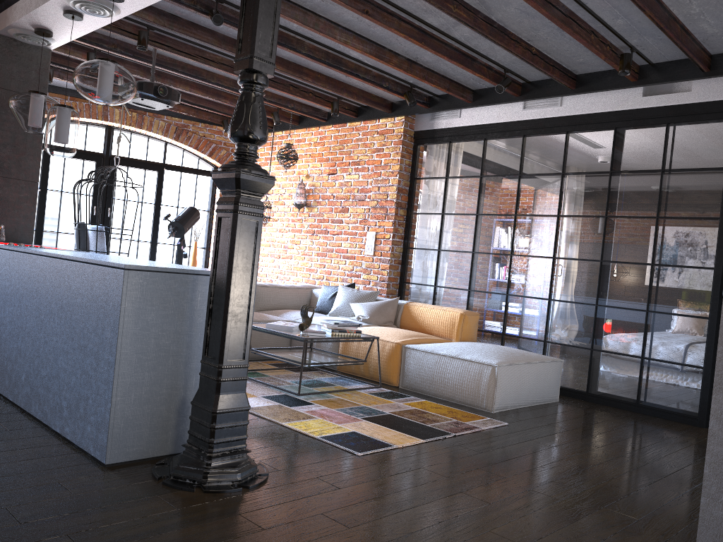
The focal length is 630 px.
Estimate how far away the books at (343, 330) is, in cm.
475.9
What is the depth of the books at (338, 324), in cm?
476.1
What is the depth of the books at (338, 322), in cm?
476.1
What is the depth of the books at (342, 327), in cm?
478.0
